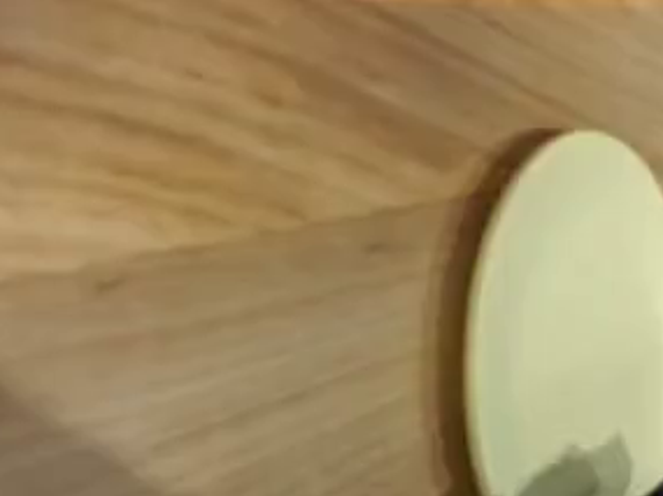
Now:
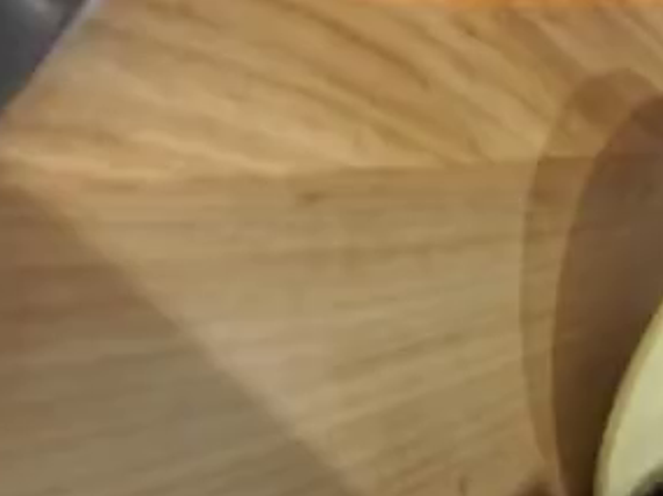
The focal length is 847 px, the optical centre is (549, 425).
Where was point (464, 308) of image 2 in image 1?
[302, 368]
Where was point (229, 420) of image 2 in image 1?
out of view
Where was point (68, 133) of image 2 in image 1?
out of view
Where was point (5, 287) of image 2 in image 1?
out of view
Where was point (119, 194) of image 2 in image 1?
out of view
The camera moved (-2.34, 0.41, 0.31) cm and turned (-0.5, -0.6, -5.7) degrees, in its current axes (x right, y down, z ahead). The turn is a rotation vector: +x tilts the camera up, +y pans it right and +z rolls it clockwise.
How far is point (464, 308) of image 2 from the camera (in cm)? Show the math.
In image 1: (302, 368)
Lens distortion: small
Corrected for the turn = (302, 368) rotated by (0.5, 0.6, 5.7) degrees = (319, 337)
Disparity in x = 319 - 464 = -145 px
Pixels from centre = 319 - 549 = -230 px
Depth = (focal length × move right - pixels from centre × move ahead) / disparity = (847 × (-2.34) - (-230) × 0.31) / (-145) = (-1981.98 - (-71.3)) / (-145) = -1910.68 / (-145) = 13.2 cm
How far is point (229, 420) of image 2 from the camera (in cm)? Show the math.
In image 1: out of view, so can't triangulate
Depth ≈ 9.7 cm
